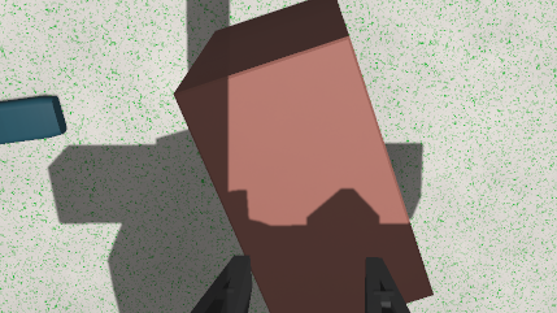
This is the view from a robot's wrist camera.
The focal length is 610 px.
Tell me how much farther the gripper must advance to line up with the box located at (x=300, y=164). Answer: 4.7 centimetres
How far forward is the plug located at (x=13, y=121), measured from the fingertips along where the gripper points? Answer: 12.3 centimetres
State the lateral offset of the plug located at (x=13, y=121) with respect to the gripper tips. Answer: 14.6 centimetres to the left
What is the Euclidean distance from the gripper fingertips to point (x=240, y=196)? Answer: 5.2 centimetres
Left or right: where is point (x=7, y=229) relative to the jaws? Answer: left
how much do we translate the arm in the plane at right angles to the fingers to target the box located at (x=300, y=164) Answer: 0.6 centimetres to the left; 0.2 centimetres up
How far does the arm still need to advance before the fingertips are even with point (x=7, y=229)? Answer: 12.0 centimetres
